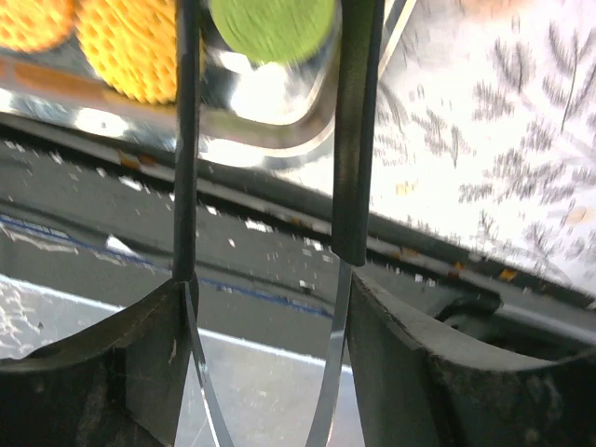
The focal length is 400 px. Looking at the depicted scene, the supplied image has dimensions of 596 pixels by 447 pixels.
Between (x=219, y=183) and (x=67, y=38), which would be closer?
(x=67, y=38)

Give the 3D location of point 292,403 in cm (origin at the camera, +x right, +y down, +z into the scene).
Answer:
(-0.6, 17.8, 39.4)

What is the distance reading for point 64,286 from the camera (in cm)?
26.9

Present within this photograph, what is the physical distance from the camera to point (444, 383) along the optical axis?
6.2 centimetres

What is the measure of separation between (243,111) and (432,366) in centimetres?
14.5

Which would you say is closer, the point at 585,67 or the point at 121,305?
the point at 585,67

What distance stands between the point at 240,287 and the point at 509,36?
7.82 inches

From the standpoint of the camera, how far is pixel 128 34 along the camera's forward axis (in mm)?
150

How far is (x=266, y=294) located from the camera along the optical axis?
0.274m

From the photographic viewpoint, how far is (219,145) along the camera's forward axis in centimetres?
18.5

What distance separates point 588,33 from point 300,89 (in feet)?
0.366

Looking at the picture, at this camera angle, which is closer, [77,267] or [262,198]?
[262,198]

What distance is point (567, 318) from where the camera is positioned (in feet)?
0.993

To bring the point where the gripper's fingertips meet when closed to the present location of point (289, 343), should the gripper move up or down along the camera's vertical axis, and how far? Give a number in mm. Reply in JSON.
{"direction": "down", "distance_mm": 74}

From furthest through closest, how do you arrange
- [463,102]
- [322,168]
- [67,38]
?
[322,168] > [463,102] > [67,38]

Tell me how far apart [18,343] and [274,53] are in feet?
1.090

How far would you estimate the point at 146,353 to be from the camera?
0.284 feet

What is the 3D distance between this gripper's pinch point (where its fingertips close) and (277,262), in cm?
10.3

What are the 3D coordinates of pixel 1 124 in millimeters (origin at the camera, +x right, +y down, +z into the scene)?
(-148, -49, 190)

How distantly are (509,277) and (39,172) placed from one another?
0.988 feet

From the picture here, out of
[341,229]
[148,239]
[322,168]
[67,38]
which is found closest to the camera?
[341,229]

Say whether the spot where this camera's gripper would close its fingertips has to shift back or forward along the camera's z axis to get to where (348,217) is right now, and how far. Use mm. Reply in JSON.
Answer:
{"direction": "back", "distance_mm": 22}

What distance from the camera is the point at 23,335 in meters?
0.318

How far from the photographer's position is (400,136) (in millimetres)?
192

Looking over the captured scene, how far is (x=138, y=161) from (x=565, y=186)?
0.221m

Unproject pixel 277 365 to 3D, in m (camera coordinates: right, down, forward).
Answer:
(-0.018, 0.121, 0.340)

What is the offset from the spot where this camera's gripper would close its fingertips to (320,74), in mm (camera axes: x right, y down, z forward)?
(20, -82, 21)
